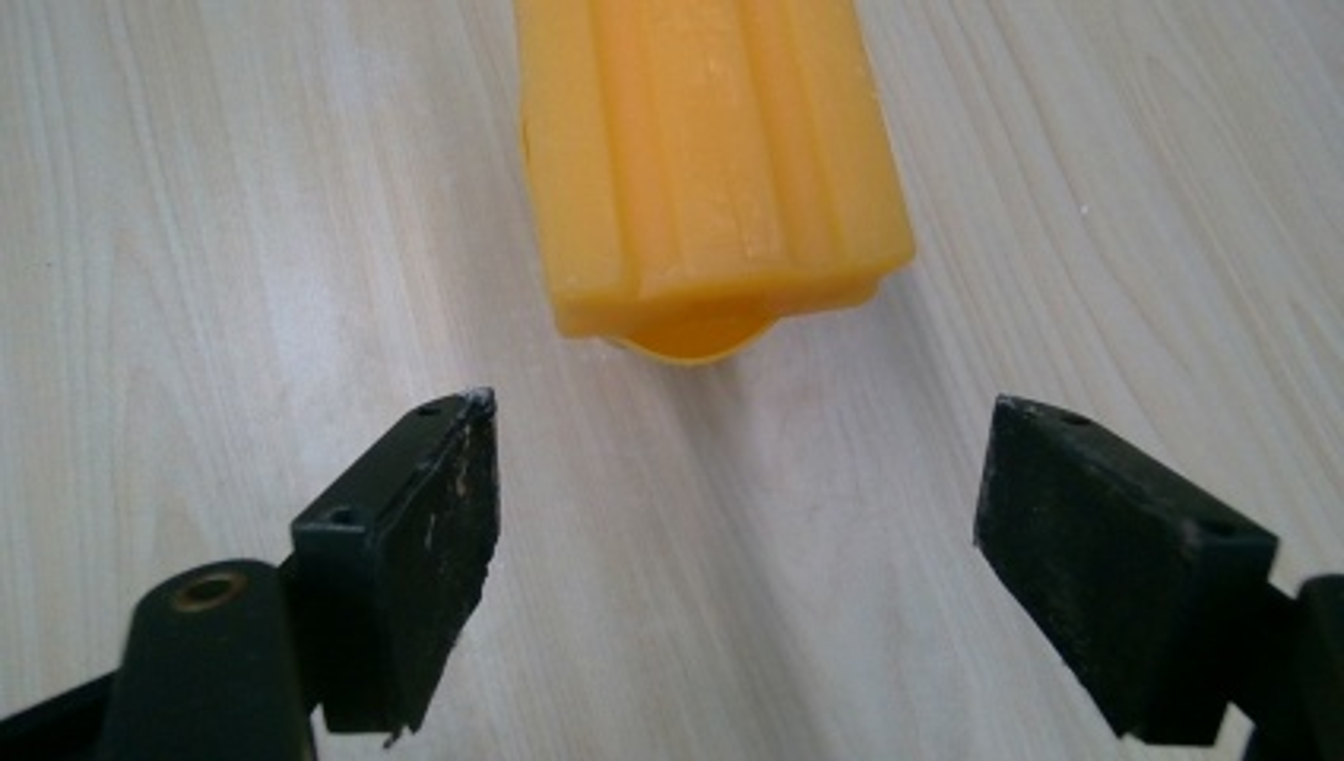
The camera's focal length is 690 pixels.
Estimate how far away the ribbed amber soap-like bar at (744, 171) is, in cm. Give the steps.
True size ≈ 7.2 cm
Opposite edges: (529, 185), (893, 163)
Size in pixels = √((893 - 529)² + (185 - 163)²) = 365 px
Distance from the camera = focal length · true size / size in pixels = 690 · 7.2 / 365 = 13.6 cm
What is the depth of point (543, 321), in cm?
21.3
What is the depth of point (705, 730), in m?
0.190
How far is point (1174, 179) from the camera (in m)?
0.242
